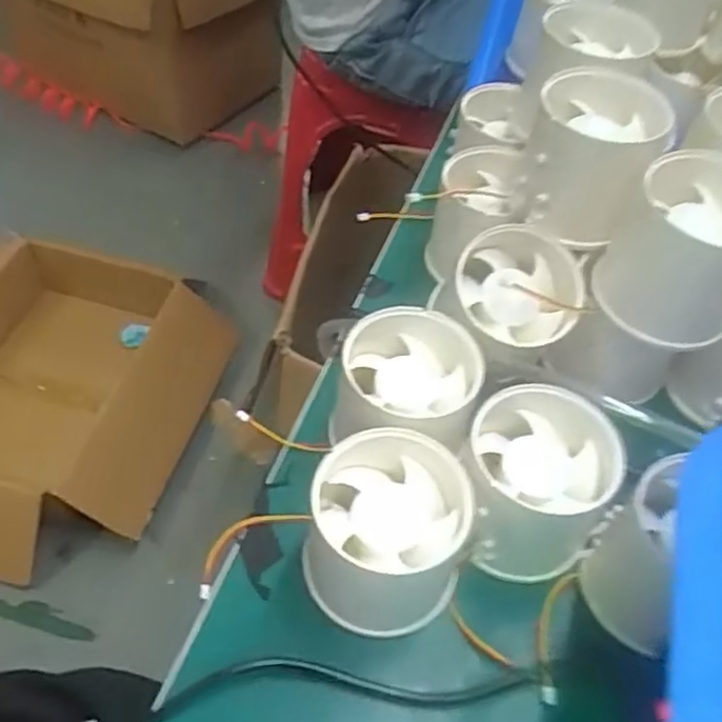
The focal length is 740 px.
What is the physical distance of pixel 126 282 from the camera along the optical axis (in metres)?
1.223

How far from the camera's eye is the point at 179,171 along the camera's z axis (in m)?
1.624

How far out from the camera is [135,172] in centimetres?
165.0

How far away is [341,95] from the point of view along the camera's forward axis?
40.21 inches

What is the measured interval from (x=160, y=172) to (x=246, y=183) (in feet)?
0.689

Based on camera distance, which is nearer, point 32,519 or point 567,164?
point 567,164

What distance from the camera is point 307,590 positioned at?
0.266 meters

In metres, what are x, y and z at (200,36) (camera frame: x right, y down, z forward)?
(-0.313, -0.633, 1.438)

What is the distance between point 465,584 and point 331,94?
2.916ft

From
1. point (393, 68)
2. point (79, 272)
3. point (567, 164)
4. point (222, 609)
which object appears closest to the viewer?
point (222, 609)

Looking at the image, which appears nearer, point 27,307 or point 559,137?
point 559,137

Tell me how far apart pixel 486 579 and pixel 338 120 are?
0.918 m

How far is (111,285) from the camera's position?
124.2 cm

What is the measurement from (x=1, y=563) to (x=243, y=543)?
33.37 inches

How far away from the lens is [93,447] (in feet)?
4.685

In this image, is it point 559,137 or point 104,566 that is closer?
point 559,137

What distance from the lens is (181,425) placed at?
139.3cm

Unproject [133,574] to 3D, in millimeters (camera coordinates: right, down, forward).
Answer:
(-302, 282, 977)

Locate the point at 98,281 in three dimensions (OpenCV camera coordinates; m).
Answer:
(-0.442, -0.134, 1.242)

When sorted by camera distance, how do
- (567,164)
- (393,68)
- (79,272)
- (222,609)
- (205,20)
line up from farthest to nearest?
(205,20) > (79,272) > (393,68) > (567,164) > (222,609)

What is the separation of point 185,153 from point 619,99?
1.398 m

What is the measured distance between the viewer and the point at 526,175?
0.303 m

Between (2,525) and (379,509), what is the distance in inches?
34.74
